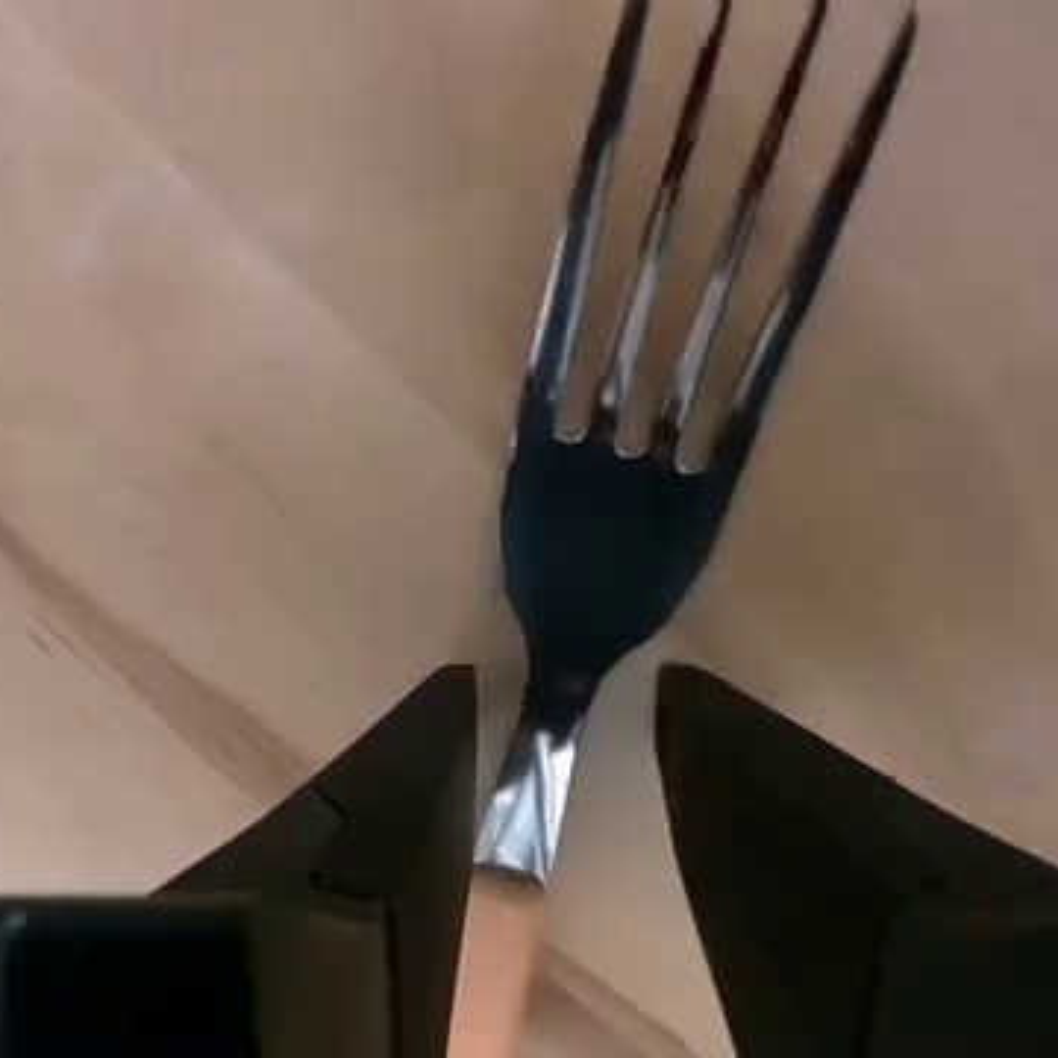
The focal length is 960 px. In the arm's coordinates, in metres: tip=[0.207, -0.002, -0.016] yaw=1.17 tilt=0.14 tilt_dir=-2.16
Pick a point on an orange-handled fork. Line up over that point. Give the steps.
Orange-handled fork: at (609, 545)
Spot straight below the gripper: (579, 693)
Offset right in the image ≈ 0.003 m
Offset up in the image ≈ 0.021 m
Image right, in the arm's axes = (cos(yaw), sin(yaw)) = (cos(1.17), sin(1.17)) = (0.390, 0.921)
Image up, in the arm's axes = (-sin(yaw), cos(yaw)) = (-0.921, 0.390)
Move = offset right * image right + offset up * image up = 0.003 * (0.390, 0.921) + 0.021 * (-0.921, 0.390) = (-0.018, 0.011) m
Goal = tip + move = (0.207, -0.002) + (-0.018, 0.011) = (0.189, 0.009) m
Distance to move = sqrt((-0.018)^2 + 0.011^2) = 0.021 m
Lined up before moving (within 0.02 m)? 0.021 >= 0.02, so no
